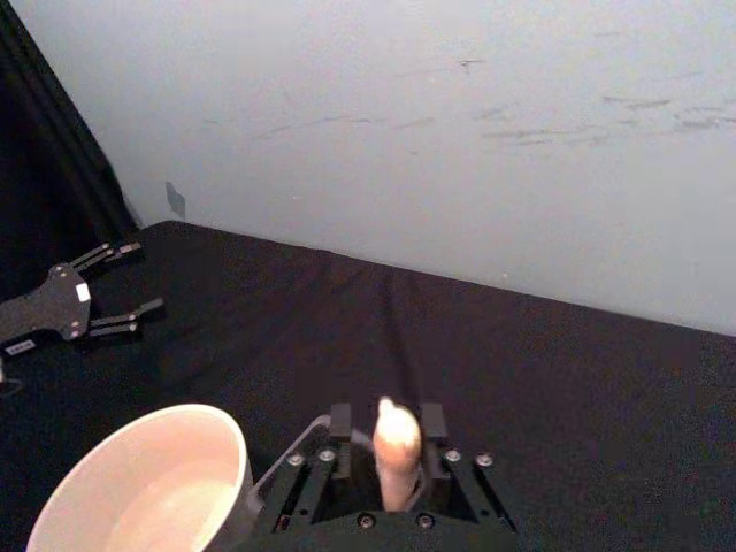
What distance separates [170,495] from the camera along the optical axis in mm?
327

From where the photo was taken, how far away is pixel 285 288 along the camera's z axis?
55.8 centimetres

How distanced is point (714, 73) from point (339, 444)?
31.3 centimetres

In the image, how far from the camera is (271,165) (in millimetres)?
591

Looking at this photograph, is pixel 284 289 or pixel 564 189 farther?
pixel 284 289

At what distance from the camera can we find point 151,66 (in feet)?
2.056

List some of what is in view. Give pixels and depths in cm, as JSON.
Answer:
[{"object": "handle", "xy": [396, 450], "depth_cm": 14.7}]

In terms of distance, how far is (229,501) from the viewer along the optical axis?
0.810ft

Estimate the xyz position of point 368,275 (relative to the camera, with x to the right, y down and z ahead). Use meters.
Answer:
(0.004, -0.001, 0.533)

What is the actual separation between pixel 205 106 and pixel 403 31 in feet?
1.097

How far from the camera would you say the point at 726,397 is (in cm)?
30.9

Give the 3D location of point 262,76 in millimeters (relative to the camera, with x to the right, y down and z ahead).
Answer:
(-116, -226, 509)

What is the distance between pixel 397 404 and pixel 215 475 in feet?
0.484

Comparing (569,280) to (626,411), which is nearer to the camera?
(626,411)

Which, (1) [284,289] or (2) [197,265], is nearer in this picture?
(1) [284,289]

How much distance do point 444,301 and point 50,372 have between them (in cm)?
46.2

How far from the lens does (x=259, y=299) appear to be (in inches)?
21.73

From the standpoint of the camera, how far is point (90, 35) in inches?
26.59
